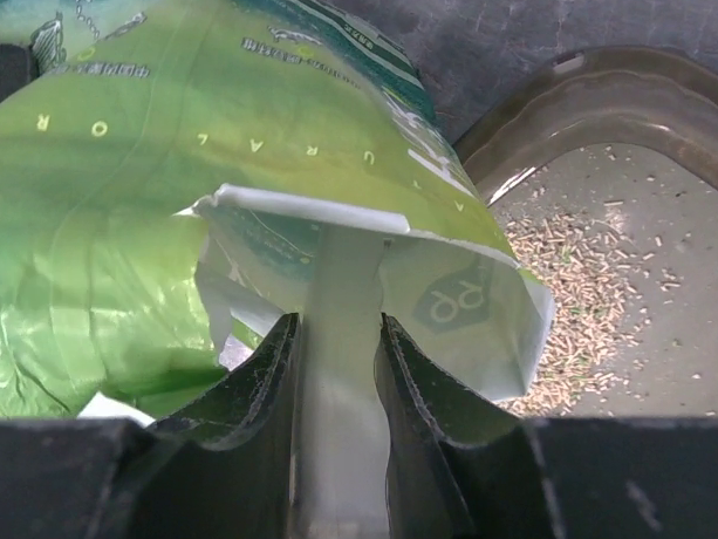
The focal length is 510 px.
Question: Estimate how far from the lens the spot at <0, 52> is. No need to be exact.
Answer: 16 centimetres

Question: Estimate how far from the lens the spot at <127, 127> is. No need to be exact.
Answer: 12 centimetres

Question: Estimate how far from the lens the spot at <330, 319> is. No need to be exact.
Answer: 13 centimetres

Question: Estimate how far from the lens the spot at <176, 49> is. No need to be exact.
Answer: 14 centimetres

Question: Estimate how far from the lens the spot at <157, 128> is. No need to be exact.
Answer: 12 centimetres

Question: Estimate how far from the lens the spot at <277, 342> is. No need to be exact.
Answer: 12 centimetres

